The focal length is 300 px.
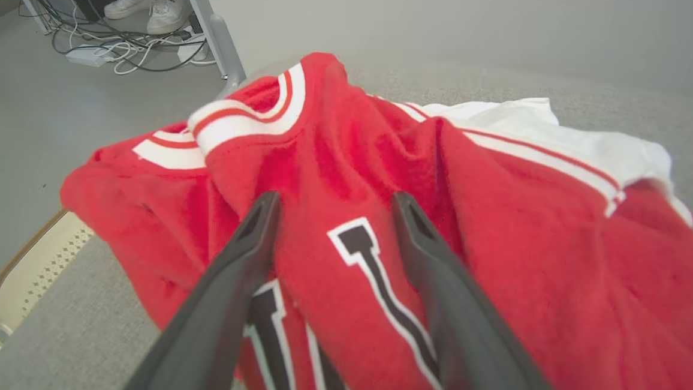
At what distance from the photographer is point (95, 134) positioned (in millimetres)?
850

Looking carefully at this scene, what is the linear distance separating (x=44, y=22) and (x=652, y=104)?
6.570ft

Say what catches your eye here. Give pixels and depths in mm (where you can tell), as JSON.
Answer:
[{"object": "leg", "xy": [217, 32], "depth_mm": 670}, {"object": "floor", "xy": [9, 123]}]

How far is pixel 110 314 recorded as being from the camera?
15.5 centimetres

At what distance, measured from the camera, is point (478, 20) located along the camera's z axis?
1.488ft

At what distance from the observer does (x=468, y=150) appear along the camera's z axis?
10.4 cm

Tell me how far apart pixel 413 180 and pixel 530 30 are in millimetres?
488

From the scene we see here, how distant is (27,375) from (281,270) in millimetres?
175

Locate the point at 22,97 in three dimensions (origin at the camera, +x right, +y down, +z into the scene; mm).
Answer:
(-1208, -361, 1014)

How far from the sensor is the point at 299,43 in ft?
2.029

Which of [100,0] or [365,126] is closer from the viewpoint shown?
[365,126]

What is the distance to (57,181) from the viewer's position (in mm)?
753

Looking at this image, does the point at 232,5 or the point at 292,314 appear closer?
the point at 292,314

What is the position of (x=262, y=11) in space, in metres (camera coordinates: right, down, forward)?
(-0.174, -0.383, 0.591)

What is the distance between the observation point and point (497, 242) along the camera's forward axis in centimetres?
8.7

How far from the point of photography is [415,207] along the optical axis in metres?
0.093

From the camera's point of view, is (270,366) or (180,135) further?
(180,135)

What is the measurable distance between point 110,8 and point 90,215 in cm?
164.0
